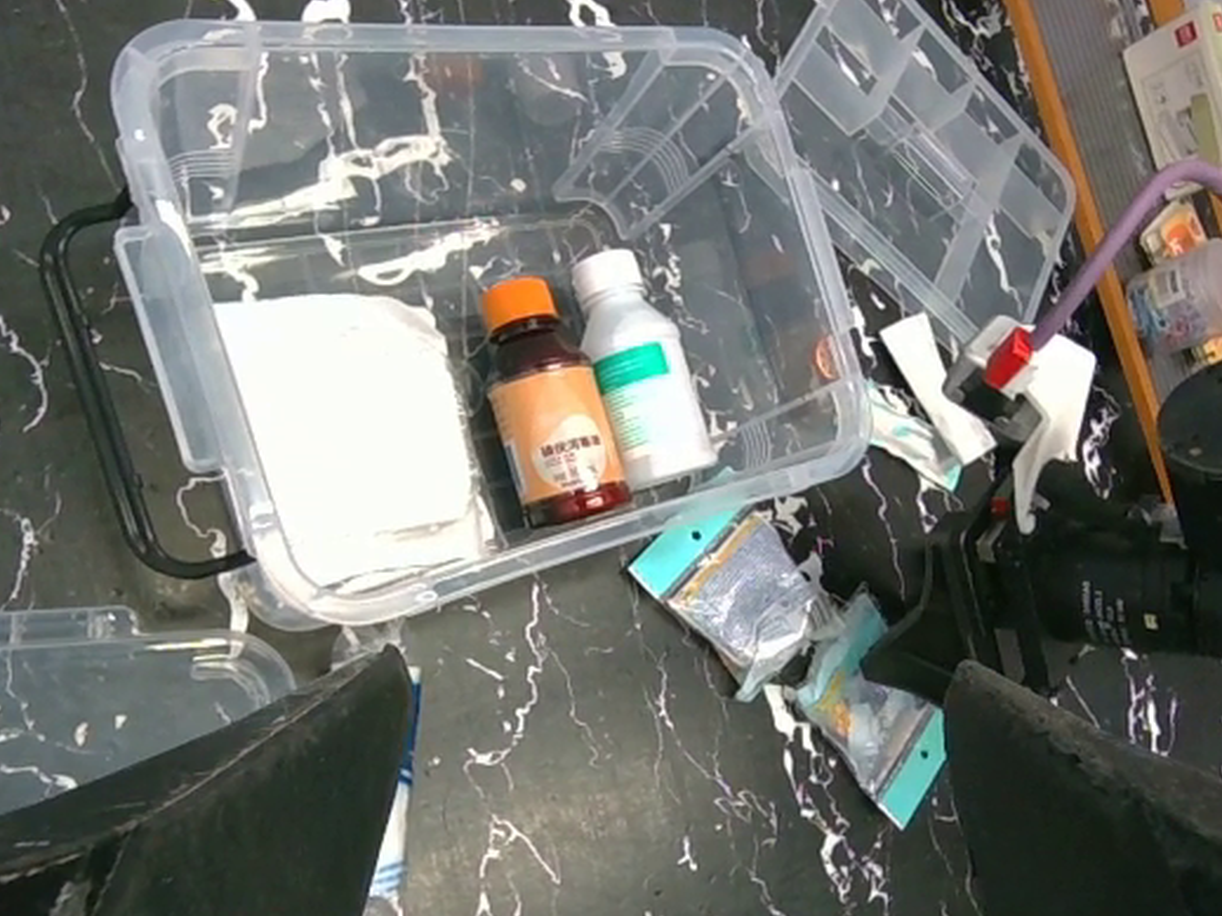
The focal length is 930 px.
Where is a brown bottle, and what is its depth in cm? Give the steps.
Location: (547, 413)
Endpoints: (494, 415), (595, 383)
Apparent span = √((595 − 494)² + (415 − 383)²) = 106 px
True span ≈ 4.2 cm
Distance = focal length × true span ÷ apparent span = 930 × 4.2 ÷ 106 = 36.8 cm
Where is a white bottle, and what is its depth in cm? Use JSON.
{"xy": [641, 377], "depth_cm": 38.4}
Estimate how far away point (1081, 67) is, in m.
0.62
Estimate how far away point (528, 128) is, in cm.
33.8
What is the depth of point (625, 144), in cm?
37.4
